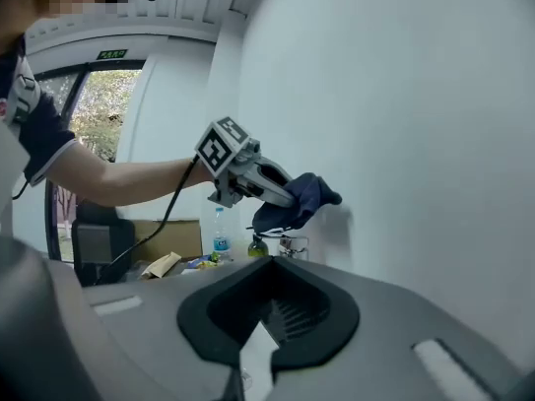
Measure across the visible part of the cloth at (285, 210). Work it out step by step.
True size ≈ 14.6 cm
Edge pixels: (254, 230), (327, 185)
Size in the image = √((327 − 254)² + (230 − 185)²) = 86 px
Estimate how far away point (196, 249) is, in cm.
86.2
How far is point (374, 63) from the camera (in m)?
0.174
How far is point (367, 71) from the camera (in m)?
0.190
